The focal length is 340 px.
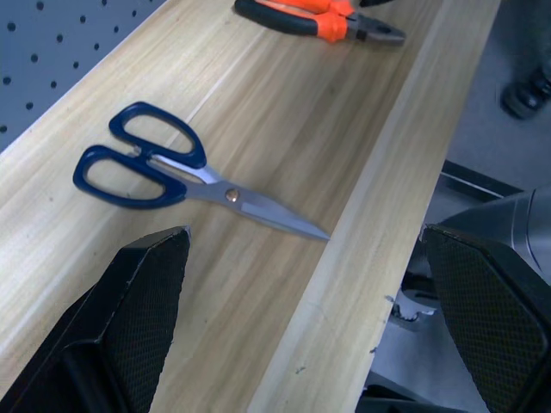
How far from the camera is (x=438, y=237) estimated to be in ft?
0.32

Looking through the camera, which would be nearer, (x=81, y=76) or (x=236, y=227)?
(x=236, y=227)

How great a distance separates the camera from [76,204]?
9.26 inches

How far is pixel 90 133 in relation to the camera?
258 millimetres

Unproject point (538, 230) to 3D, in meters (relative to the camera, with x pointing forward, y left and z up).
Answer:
(0.322, -0.254, -0.021)

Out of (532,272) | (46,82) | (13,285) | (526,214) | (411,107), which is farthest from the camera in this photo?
(526,214)

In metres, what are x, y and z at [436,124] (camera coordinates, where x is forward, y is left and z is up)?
(0.283, -0.135, 0.070)

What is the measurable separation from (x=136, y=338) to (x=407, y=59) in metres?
0.33

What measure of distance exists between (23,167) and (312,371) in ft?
0.80

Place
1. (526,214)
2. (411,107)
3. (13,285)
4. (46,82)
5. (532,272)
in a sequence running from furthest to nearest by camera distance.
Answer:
(526,214)
(411,107)
(46,82)
(13,285)
(532,272)

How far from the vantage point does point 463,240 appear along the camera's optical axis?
84 mm

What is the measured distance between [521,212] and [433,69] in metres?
0.18

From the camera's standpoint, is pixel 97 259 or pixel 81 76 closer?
pixel 97 259

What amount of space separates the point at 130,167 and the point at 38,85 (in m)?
0.09

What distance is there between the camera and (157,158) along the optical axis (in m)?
0.25

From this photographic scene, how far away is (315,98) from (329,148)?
51 millimetres

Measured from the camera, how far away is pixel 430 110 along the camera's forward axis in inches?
11.36

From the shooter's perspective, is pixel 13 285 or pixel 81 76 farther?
pixel 81 76

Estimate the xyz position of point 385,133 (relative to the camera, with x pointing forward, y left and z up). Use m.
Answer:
(0.275, -0.090, 0.060)

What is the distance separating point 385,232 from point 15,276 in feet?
0.80

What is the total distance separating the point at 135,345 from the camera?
0.07 metres

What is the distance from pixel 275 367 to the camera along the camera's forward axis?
20.1 cm

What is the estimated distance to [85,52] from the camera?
269mm
